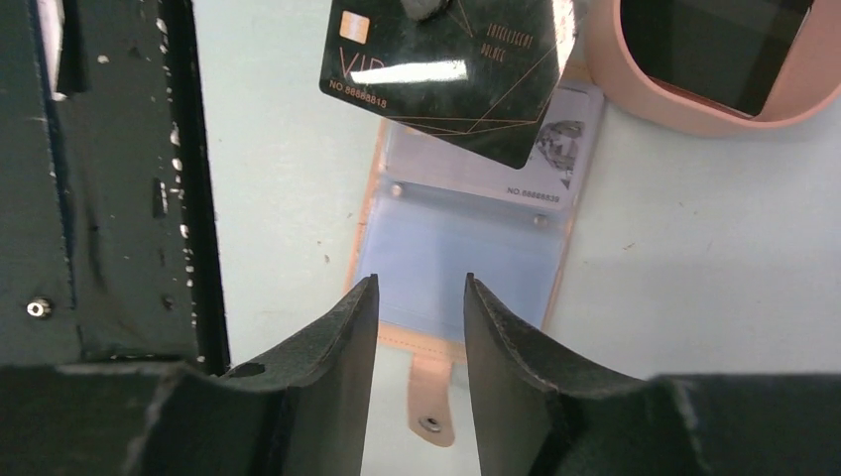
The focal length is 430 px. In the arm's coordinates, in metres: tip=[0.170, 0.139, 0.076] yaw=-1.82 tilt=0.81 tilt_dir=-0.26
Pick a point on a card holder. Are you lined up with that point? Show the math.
Card holder: pixel (465, 215)
Going straight down, the gripper lands at: (419, 262)
Error right in the image ≈ 0.022 m
Error up in the image ≈ 0.023 m
Image right, in the arm's axes = (cos(yaw), sin(yaw)) = (cos(-1.82), sin(-1.82)) = (-0.247, -0.969)
Image up, in the arm's axes = (-sin(yaw), cos(yaw)) = (0.969, -0.247)
Move = error right × image right + error up × image up = 0.022 × (-0.247, -0.969) + 0.023 × (0.969, -0.247) = (0.017, -0.027) m
Goal = tip + move = (0.170, 0.139) + (0.017, -0.027) = (0.187, 0.112) m
Distance to move = √(0.017² + (-0.027)²) = 0.032 m
Lined up (within 0.02 m)? 0.032 ≥ 0.02, so no
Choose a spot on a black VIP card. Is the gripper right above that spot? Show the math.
Black VIP card: pixel (453, 73)
Going straight down, the gripper lands at: (419, 262)
Error right in the image ≈ 0.012 m
Error up in the image ≈ 0.072 m
Image right, in the arm's axes = (cos(yaw), sin(yaw)) = (cos(-1.82), sin(-1.82)) = (-0.247, -0.969)
Image up, in the arm's axes = (-sin(yaw), cos(yaw)) = (0.969, -0.247)
Move = error right × image right + error up × image up = 0.012 × (-0.247, -0.969) + 0.072 × (0.969, -0.247) = (0.067, -0.029) m
Goal = tip + move = (0.170, 0.139) + (0.067, -0.029) = (0.237, 0.110) m
Distance to move = √(0.067² + (-0.029)²) = 0.073 m
Lined up (within 0.02 m)? 0.073 ≥ 0.02, so no
